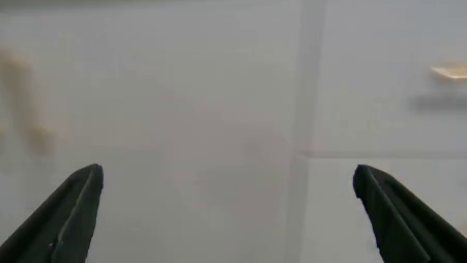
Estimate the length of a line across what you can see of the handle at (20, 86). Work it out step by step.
Physical size ≈ 13.1 cm
Edge pixels: (9, 50), (40, 146)
Size in pixels = √((40 − 9)² + (146 − 50)²) = 101 px
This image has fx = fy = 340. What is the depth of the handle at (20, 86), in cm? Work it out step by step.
Distance = focal length × physical size ÷ size in pixels = 340 × 13.1 ÷ 101 = 44.1 cm
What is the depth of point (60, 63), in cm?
39.8
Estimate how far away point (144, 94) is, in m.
0.407
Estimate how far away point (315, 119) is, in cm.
39.9
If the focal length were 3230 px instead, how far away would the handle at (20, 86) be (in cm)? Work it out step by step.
Distance = focal length × physical size ÷ size in pixels = 3230 × 13.1 ÷ 101 = 418.9 cm
